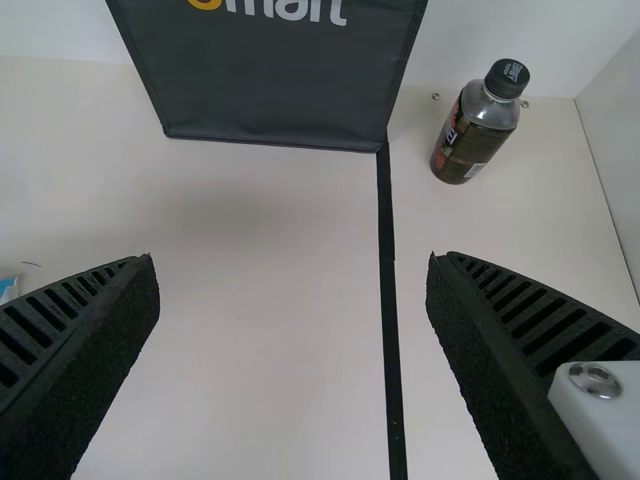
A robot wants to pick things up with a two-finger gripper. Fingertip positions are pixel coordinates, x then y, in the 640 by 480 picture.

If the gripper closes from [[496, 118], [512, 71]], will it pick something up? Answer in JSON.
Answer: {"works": true}

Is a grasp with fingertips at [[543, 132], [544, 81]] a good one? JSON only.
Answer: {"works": false, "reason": "misses"}

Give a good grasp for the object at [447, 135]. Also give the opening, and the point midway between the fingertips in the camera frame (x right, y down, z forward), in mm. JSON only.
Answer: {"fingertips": [[467, 80], [530, 105]], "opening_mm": 72, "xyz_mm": [193, -159, 422]}

